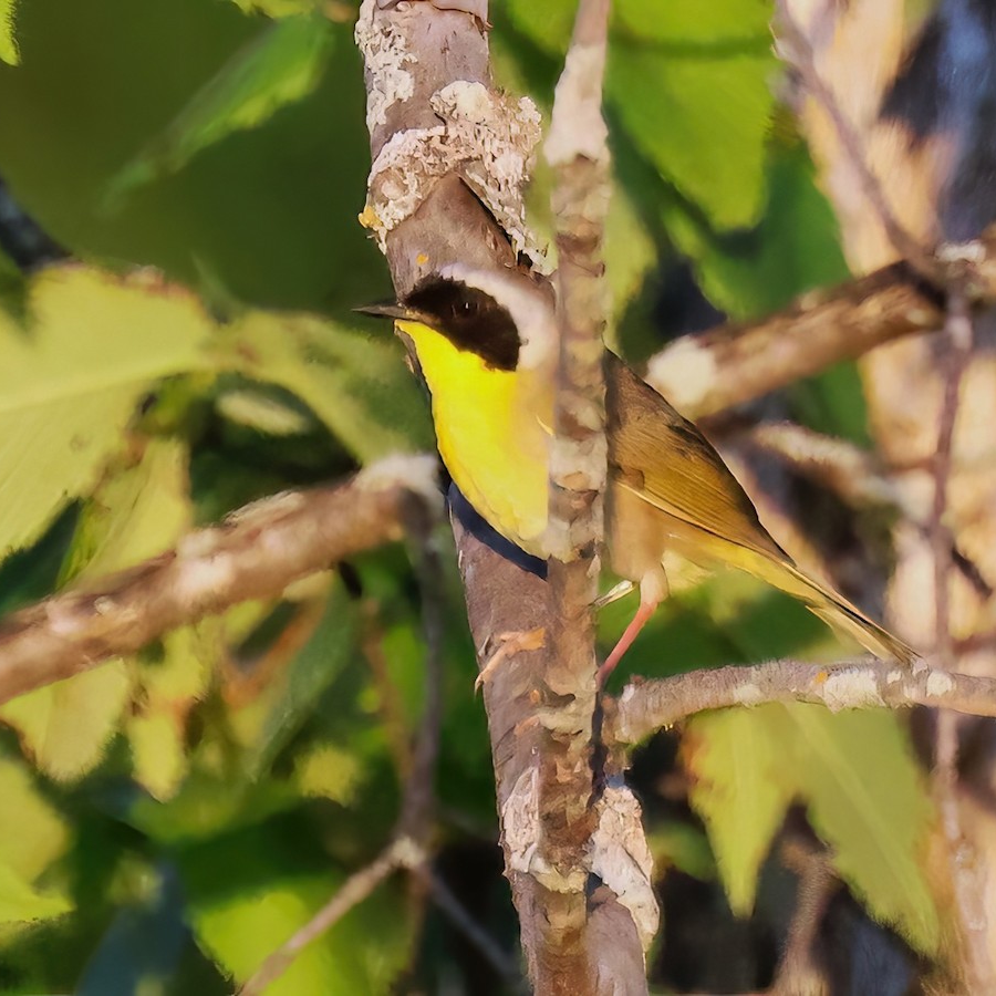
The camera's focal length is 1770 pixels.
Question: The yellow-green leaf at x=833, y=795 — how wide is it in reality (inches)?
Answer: Roughly 1.7 in.

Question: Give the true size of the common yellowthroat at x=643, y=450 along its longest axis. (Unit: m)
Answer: 0.108 m, roughly.

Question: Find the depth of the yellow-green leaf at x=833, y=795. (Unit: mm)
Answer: 325 mm from the camera.

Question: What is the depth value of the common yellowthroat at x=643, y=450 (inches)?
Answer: Its depth is about 12.0 in.

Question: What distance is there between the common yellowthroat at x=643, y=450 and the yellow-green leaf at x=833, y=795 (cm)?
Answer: 7.5 cm

